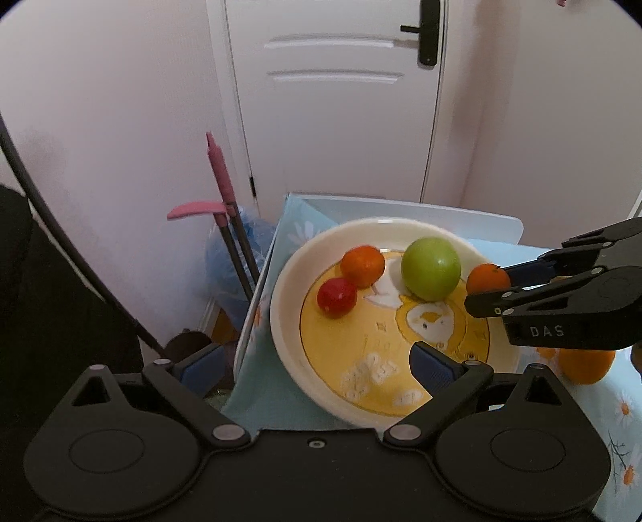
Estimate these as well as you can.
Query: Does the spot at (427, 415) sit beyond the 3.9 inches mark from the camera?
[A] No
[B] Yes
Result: A
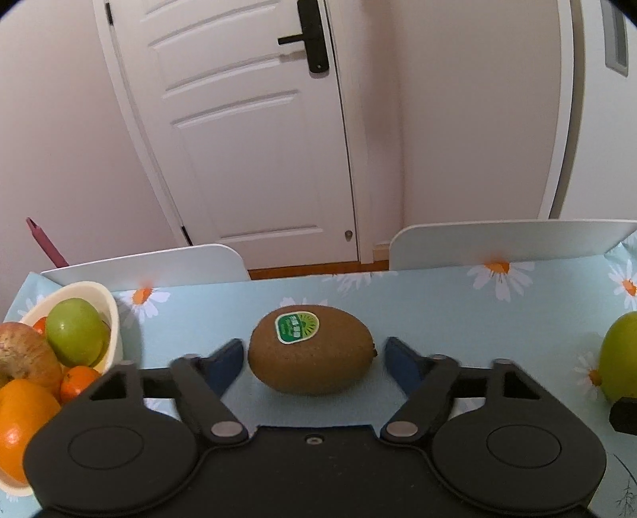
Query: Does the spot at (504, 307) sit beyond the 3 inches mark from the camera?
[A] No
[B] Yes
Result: B
